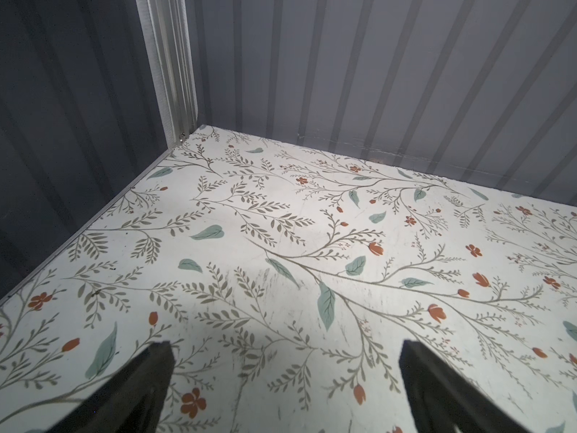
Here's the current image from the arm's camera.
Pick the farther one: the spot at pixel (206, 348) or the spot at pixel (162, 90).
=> The spot at pixel (162, 90)
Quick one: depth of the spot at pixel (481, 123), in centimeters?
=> 36.1 cm
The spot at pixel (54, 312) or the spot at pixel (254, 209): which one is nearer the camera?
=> The spot at pixel (54, 312)
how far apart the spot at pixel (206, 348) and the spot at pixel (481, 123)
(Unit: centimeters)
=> 44.5 cm
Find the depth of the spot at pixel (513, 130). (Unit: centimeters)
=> 35.9 cm
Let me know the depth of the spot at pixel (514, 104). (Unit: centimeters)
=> 33.9 cm
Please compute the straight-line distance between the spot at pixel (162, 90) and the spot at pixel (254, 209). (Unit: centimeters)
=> 25.8 cm
